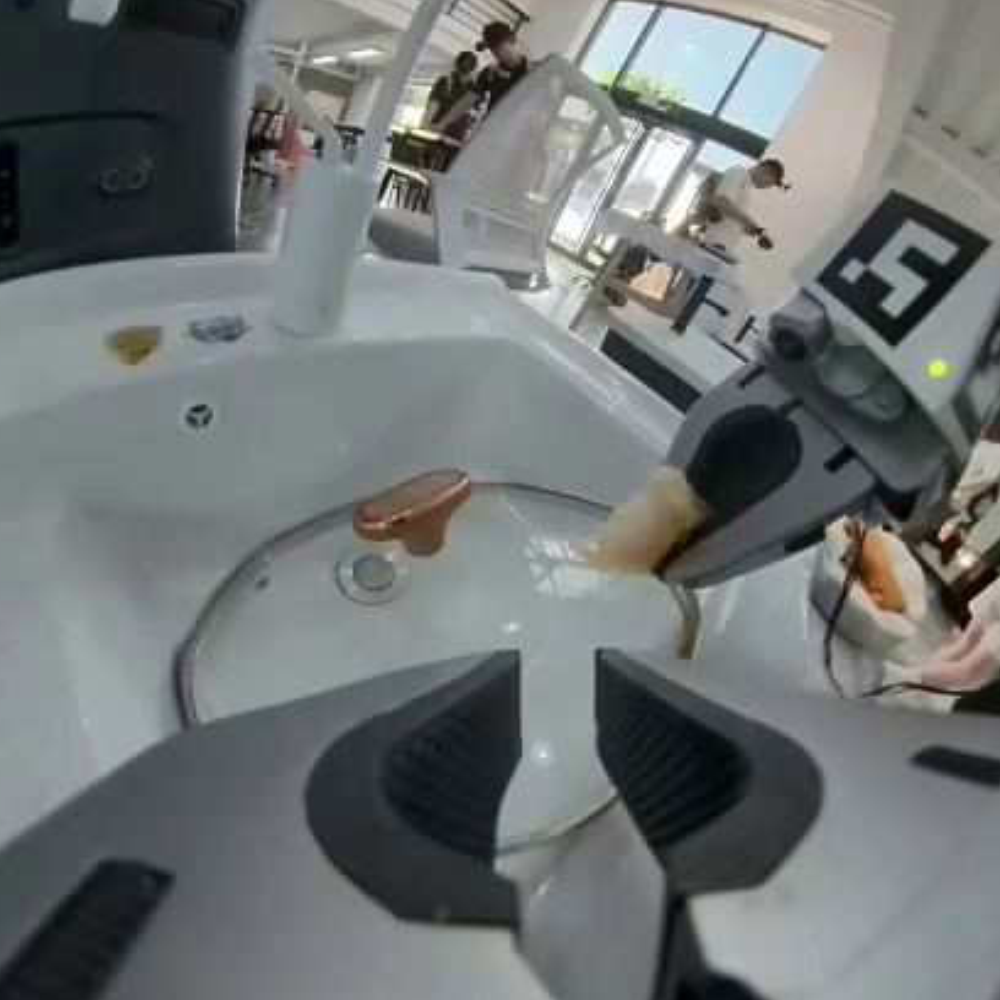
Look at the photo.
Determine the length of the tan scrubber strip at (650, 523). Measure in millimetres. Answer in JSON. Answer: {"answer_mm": 51}
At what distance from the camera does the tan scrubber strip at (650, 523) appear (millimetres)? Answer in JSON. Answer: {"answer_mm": 149}
